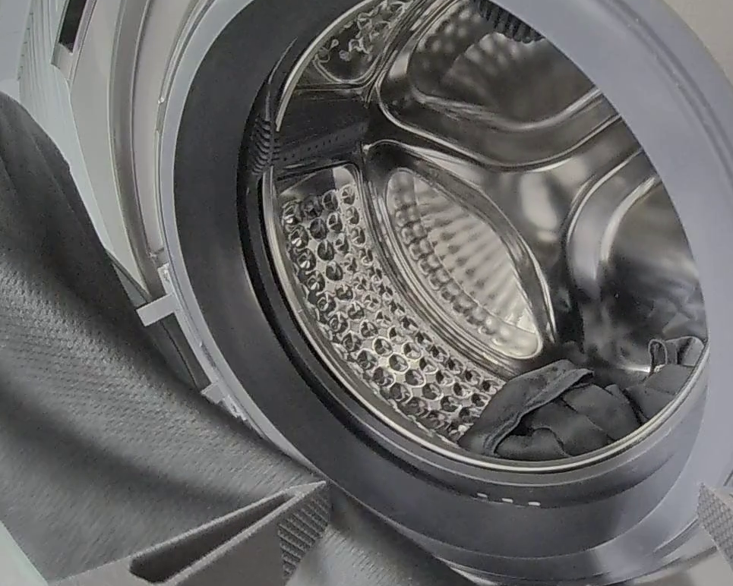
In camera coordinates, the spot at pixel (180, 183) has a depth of 22.9 centimeters.
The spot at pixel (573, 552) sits 14.6 centimeters from the camera.
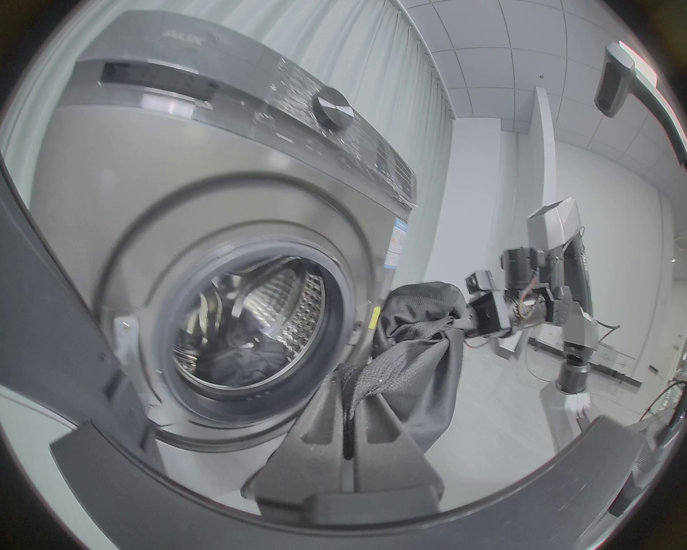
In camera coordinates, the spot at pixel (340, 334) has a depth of 36.4 centimeters.
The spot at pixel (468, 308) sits 21.2 centimeters from the camera.
